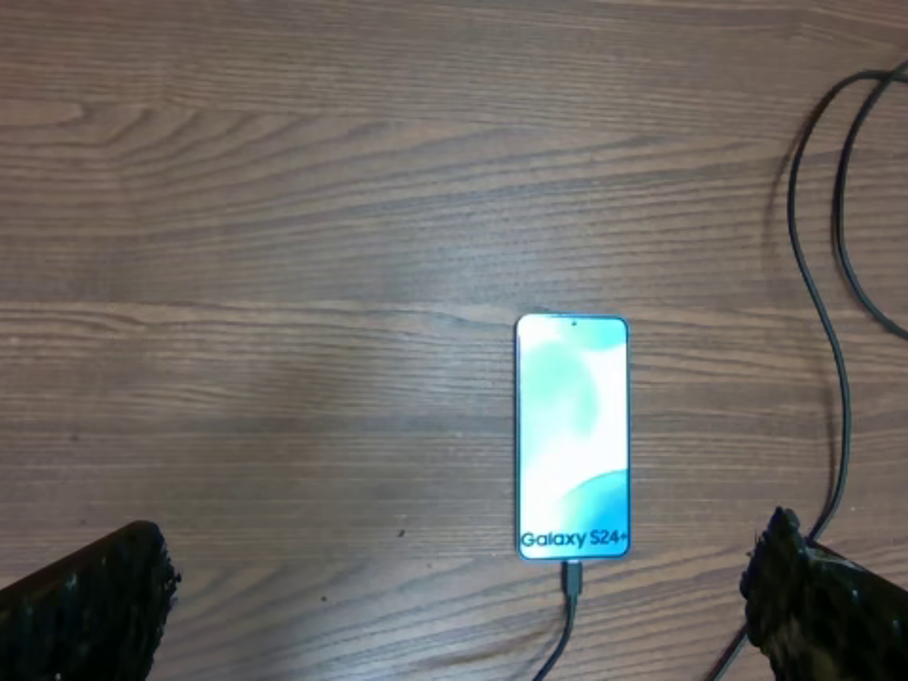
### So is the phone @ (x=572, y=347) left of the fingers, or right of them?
My answer: right.

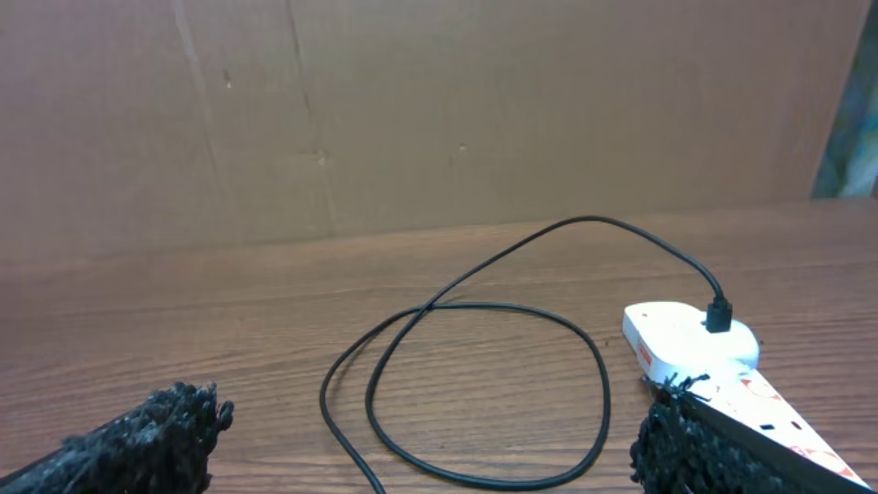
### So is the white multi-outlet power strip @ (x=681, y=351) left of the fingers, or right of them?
My answer: right.

